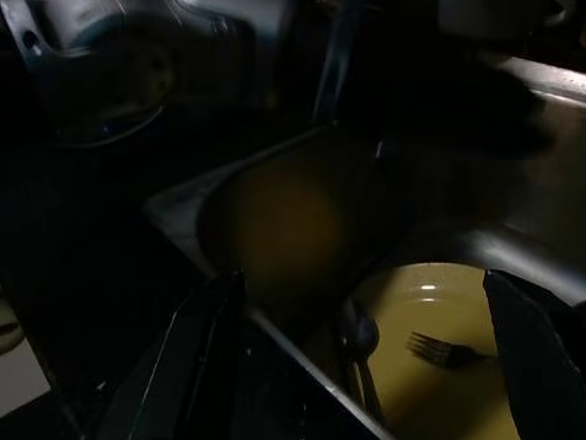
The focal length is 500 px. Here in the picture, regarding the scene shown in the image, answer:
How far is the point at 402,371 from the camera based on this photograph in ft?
1.274

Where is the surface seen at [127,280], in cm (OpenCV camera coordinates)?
(-6.9, 2.5, 21.4)

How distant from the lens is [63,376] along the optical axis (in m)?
0.171

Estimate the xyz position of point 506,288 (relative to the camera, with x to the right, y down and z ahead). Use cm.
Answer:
(4.4, 1.4, 9.9)

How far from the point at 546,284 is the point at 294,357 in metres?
0.374

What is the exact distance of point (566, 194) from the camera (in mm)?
439

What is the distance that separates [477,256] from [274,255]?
22.5 cm

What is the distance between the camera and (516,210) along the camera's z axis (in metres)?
0.484

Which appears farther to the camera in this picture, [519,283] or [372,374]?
[372,374]

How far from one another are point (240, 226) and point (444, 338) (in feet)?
0.624

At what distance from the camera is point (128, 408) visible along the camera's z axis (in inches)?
2.85

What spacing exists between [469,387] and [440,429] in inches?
1.62

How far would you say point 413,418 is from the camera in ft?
1.158

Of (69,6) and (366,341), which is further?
(366,341)

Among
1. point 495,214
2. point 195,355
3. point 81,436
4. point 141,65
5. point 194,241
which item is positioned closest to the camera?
point 195,355

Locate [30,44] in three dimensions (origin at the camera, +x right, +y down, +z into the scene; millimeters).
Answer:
(-96, -64, 187)

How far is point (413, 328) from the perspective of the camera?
1.376 ft

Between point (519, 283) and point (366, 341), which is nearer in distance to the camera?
point (519, 283)

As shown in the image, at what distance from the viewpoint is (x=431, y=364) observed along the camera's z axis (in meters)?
0.387

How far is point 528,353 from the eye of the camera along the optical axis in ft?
0.289

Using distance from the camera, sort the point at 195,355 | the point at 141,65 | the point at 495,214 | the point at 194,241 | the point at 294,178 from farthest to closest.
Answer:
the point at 495,214
the point at 294,178
the point at 194,241
the point at 141,65
the point at 195,355

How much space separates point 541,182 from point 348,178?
18.6 cm

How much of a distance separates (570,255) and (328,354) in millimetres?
250
